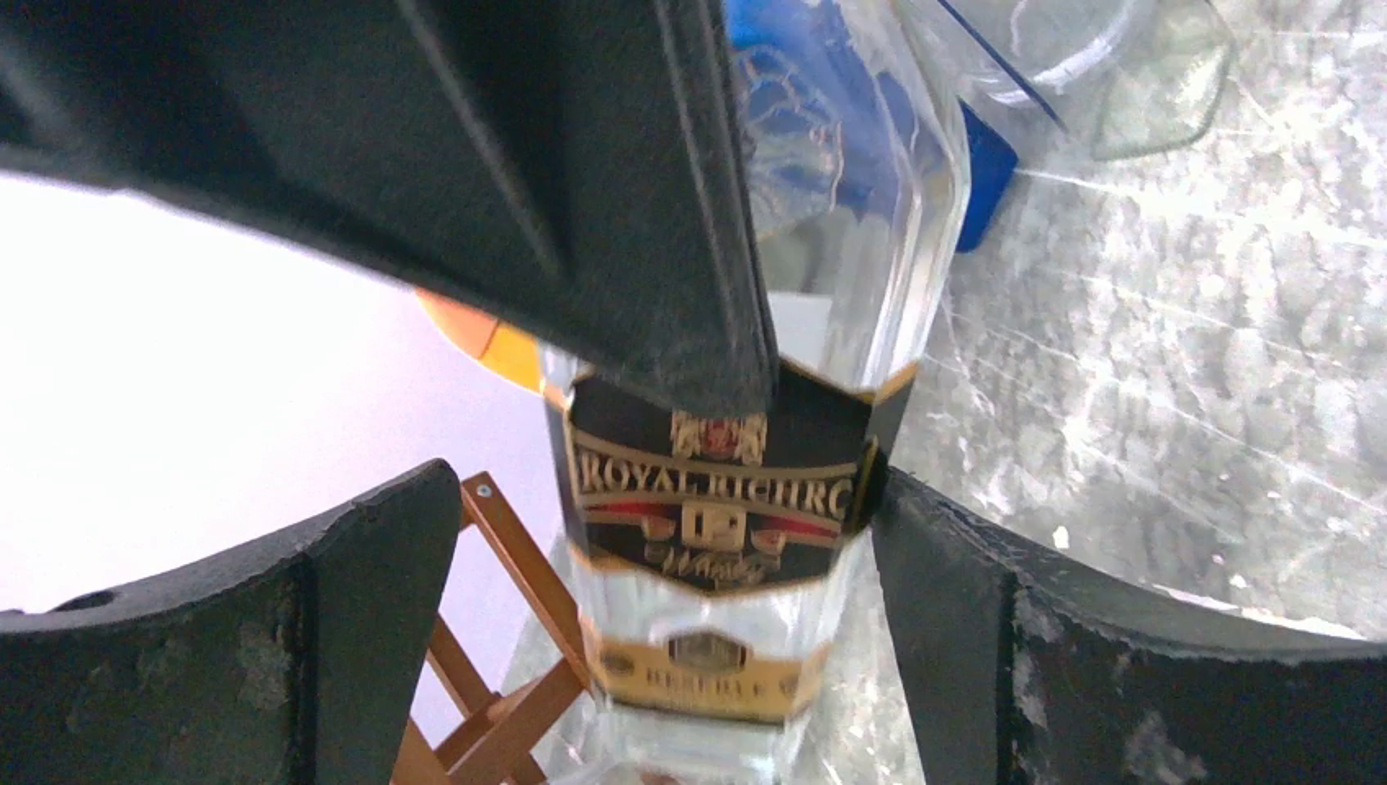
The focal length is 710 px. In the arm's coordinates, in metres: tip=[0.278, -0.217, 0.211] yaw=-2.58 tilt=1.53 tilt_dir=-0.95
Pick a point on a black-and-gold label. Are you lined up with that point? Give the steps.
Black-and-gold label: pixel (720, 491)
Where the gripper would land if it went straight down: (662, 479)
Error right in the picture ≈ 0.019 m
Error up in the picture ≈ -0.011 m
Picture right, in the arm's axes = (cos(yaw), sin(yaw)) = (cos(-2.58), sin(-2.58)) = (-0.846, -0.533)
Picture up, in the arm's axes = (-sin(yaw), cos(yaw)) = (0.533, -0.846)
Move = error right × picture right + error up × picture up = 0.019 × (-0.846, -0.533) + (-0.011) × (0.533, -0.846) = (-0.022, -0.001) m
New position = tip + move = (0.278, -0.217) + (-0.022, -0.001) = (0.256, -0.218) m
Distance to move = √((-0.022)² + (-0.001)²) = 0.022 m
Lined up (within 0.02 m)? 0.022 ≥ 0.02, so no
